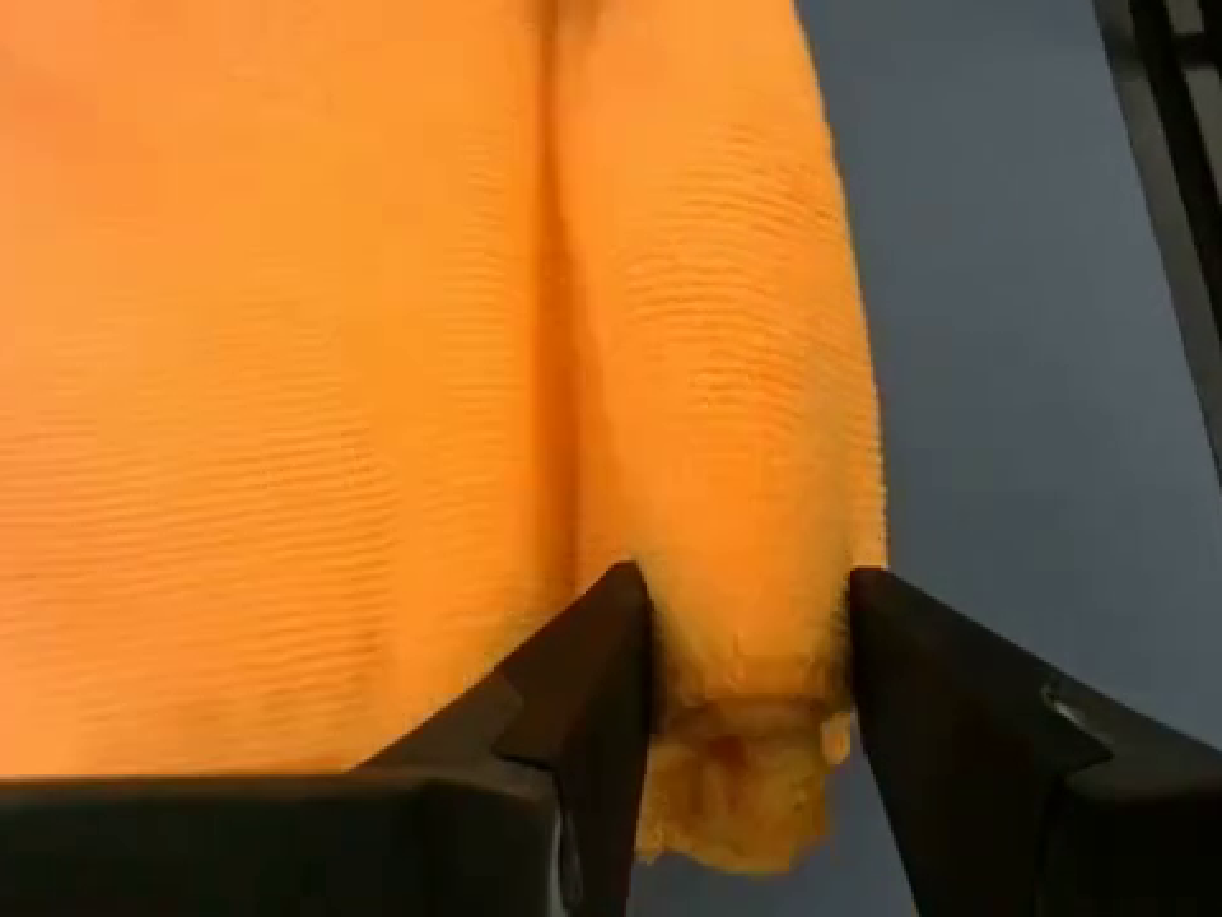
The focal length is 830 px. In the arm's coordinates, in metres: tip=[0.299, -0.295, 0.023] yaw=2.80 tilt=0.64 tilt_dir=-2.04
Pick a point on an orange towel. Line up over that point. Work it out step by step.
Orange towel: pixel (357, 332)
Going straight down, the gripper lands at: (750, 608)
Gap right in the picture ≈ -0.056 m
Gap up in the picture ≈ 0.039 m
Picture right, in the arm's axes = (cos(yaw), sin(yaw)) = (cos(2.80), sin(2.80)) = (-0.942, 0.335)
Picture up, in the arm's axes = (-sin(yaw), cos(yaw)) = (-0.335, -0.942)
Move = gap right × picture right + gap up × picture up = -0.056 × (-0.942, 0.335) + 0.039 × (-0.335, -0.942) = (0.040, -0.055) m
Goal = tip + move = (0.299, -0.295) + (0.040, -0.055) = (0.339, -0.350) m
Length of the move = √(0.040² + (-0.055)²) = 0.068 m
Lined up before moving (within 0.02 m)? 0.068 ≥ 0.02, so no
